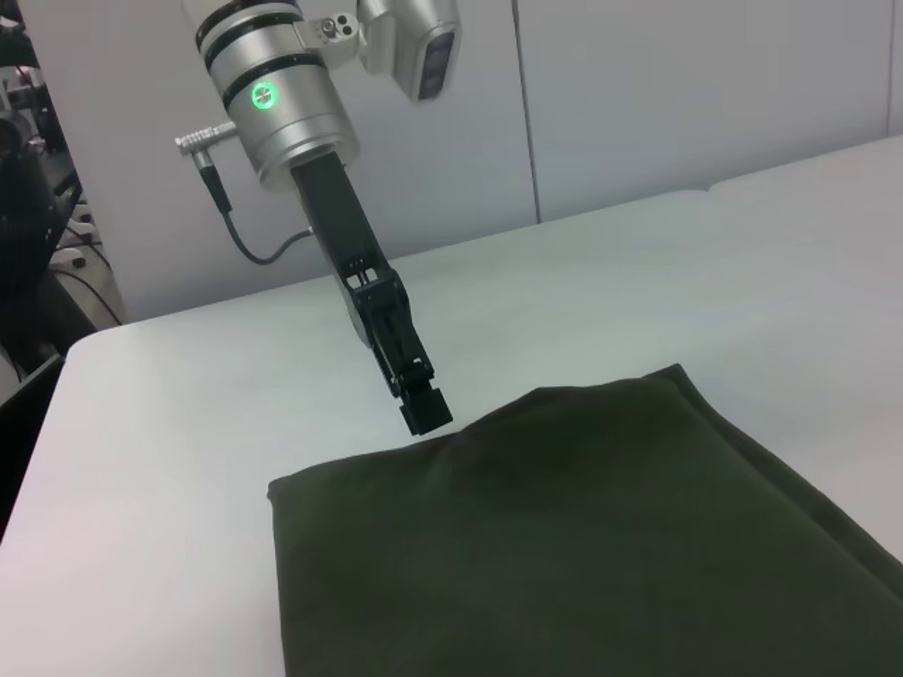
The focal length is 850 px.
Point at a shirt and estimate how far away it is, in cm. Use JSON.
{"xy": [593, 536], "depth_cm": 37.7}
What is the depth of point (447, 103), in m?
0.78
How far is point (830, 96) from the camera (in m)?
0.88
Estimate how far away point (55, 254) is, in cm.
150.3
